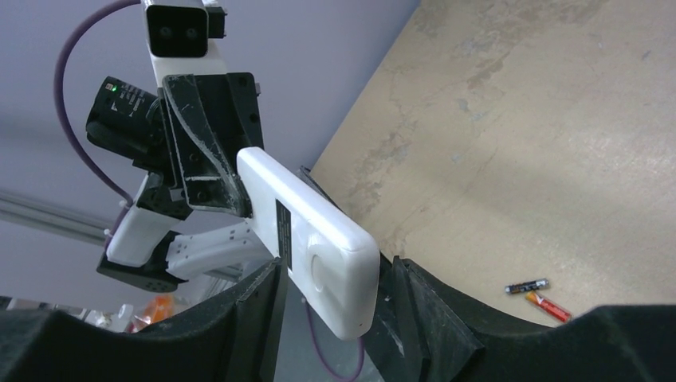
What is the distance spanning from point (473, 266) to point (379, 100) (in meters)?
0.41

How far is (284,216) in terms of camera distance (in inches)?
6.81

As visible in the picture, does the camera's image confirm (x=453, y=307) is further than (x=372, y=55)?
No

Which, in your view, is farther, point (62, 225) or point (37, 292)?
point (37, 292)

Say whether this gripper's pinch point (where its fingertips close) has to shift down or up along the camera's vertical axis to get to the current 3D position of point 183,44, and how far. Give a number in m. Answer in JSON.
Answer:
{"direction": "up", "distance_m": 0.143}

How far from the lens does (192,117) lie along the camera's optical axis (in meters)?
0.24

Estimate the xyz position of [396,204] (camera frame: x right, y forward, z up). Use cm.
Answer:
(8.3, 55.6, -1.3)

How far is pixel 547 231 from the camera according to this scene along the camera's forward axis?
0.37 metres

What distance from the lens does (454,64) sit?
1.901 ft

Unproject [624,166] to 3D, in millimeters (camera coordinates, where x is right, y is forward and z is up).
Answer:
(280, 342, 29)

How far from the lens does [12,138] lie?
1.897 ft

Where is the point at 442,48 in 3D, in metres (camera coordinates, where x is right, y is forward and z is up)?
(0.177, 0.623, 0.268)

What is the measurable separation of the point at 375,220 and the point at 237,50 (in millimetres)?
413

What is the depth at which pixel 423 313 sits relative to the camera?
0.304ft

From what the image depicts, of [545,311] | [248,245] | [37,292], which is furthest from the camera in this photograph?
[37,292]

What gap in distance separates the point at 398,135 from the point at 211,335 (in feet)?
1.91

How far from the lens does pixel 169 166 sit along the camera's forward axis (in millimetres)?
361

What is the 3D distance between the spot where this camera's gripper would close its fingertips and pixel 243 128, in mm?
152

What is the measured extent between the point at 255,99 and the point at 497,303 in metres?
0.33

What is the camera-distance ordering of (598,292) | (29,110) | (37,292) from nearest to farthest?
1. (598,292)
2. (29,110)
3. (37,292)

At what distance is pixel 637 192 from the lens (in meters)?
0.33

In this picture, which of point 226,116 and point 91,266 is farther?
point 91,266

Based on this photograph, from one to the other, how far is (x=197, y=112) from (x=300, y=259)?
14.6 cm

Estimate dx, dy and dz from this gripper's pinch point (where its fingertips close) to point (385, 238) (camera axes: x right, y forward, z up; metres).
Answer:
(0.066, 0.396, -0.041)

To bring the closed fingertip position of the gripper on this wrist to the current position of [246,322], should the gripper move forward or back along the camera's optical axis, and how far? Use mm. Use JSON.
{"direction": "back", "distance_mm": 63}

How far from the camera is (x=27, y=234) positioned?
0.65 m

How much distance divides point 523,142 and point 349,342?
36.4 cm
